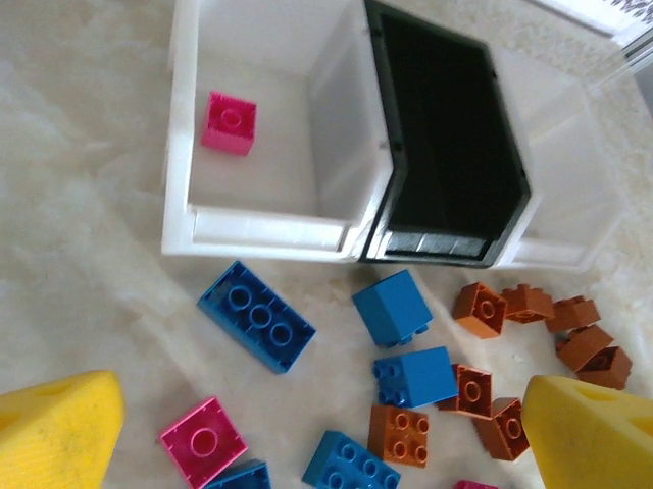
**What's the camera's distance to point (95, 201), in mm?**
233 mm.

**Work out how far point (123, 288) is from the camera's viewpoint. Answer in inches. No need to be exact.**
Depth: 9 in.

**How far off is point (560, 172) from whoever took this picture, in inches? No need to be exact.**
15 in or so.

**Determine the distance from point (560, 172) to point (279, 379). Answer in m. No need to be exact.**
It's about 0.33 m.

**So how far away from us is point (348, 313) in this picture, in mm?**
Close to 280 mm.

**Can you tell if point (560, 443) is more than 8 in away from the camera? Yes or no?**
no

